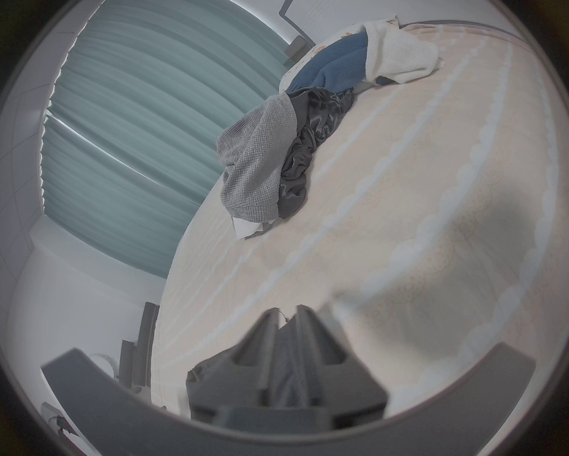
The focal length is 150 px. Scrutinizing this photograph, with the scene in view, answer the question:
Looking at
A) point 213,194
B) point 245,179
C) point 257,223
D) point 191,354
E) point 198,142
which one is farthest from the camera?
point 198,142

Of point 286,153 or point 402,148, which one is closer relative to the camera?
point 402,148

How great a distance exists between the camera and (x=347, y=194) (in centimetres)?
15.4

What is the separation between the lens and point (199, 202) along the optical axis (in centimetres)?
149.6

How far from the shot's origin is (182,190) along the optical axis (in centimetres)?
136.4

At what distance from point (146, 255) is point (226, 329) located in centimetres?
240.9

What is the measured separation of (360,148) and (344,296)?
16.9 cm

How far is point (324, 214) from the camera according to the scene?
0.166 meters

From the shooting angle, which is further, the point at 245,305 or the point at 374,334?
the point at 245,305

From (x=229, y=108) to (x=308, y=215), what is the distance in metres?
1.378

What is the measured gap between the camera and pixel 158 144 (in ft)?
3.358

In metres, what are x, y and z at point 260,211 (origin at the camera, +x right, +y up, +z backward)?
(-0.028, 0.020, -0.184)

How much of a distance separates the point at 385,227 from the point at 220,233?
0.397 metres

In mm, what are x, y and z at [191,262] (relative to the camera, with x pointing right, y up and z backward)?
(-365, -137, -549)

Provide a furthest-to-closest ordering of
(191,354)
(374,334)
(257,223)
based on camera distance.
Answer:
(191,354)
(257,223)
(374,334)

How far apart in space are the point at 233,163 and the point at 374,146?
7.34 inches

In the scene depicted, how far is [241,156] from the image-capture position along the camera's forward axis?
182 mm

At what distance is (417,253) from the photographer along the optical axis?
0.280ft

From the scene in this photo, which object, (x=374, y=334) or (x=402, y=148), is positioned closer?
(x=374, y=334)

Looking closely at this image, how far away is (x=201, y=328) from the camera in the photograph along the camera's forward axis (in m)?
0.267

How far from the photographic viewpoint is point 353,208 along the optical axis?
0.141m

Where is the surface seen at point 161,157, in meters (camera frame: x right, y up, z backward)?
(-1.125, 0.648, -1.107)

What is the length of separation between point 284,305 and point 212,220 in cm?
51.5
